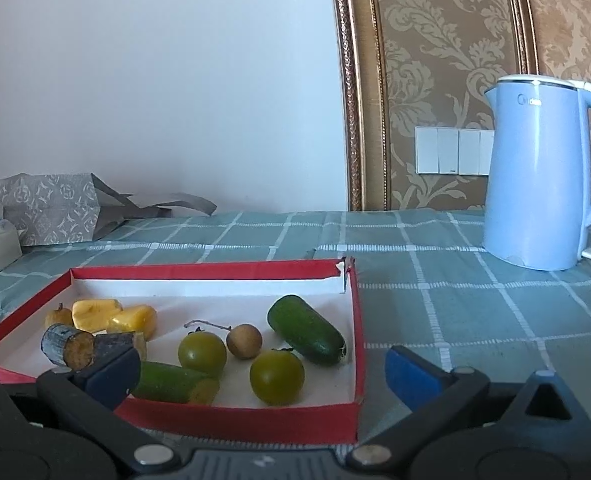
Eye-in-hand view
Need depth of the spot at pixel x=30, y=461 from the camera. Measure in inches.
1.6

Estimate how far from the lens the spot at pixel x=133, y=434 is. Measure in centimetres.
5.8

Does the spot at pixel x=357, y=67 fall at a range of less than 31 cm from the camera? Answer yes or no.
No

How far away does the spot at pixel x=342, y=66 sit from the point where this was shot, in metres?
0.635

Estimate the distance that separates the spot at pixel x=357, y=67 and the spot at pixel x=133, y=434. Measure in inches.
27.0

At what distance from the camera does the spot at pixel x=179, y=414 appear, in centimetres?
18.6

